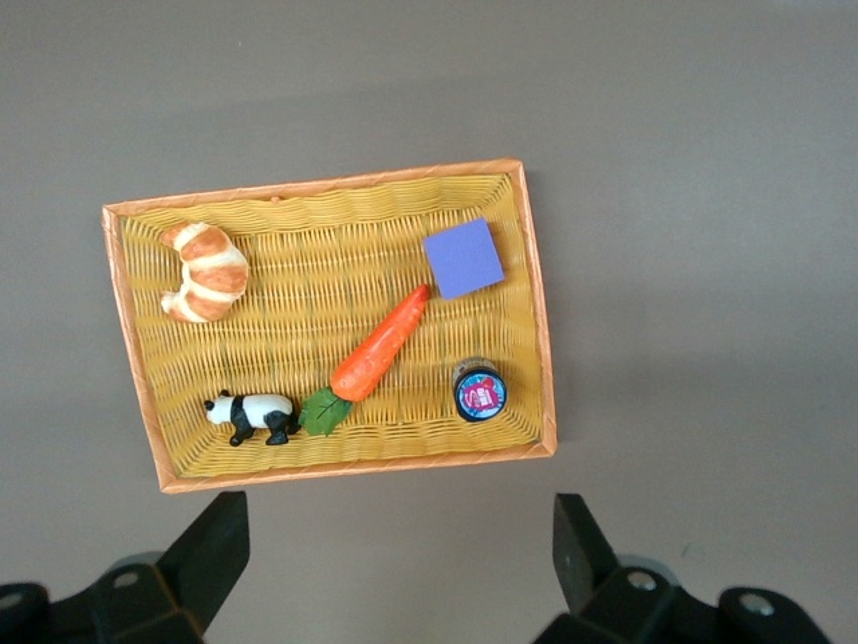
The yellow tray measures 27.7 centimeters across.
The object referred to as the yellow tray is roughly 39.6 centimeters long.
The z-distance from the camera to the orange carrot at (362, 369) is 51.6 centimeters.
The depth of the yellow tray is 54.0 centimeters.
